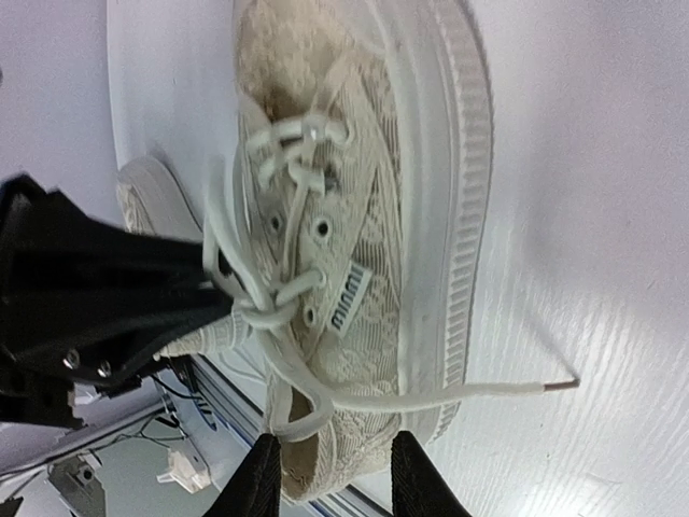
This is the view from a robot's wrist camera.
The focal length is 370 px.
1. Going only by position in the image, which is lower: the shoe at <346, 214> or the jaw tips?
The jaw tips.
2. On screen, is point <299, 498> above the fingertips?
No.
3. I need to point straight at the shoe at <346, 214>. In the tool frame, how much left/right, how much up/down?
0.1 cm right, then 5.0 cm up.
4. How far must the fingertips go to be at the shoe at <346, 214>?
6.7 cm.
